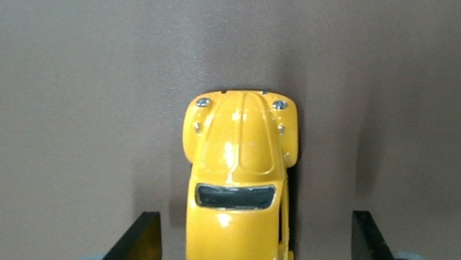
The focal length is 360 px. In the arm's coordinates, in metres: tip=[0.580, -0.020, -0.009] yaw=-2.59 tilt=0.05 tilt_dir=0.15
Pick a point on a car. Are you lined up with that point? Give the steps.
Car: at (240, 183)
Where the gripper would land: (256, 221)
Offset right in the picture ≈ -0.002 m
Offset up in the picture ≈ 0.029 m
Picture right, in the arm's axes = (cos(yaw), sin(yaw)) = (cos(-2.59), sin(-2.59)) = (-0.852, -0.524)
Picture up, in the arm's axes = (-sin(yaw), cos(yaw)) = (0.524, -0.852)
Move = offset right × picture right + offset up × picture up = -0.002 × (-0.852, -0.524) + 0.029 × (0.524, -0.852) = (0.017, -0.024) m
Target = tip + move = (0.580, -0.020) + (0.017, -0.024) = (0.597, -0.044) m
Length of the move = √(0.017² + (-0.024)²) = 0.029 m
Lined up (within 0.02 m)? 0.029 ≥ 0.02, so no
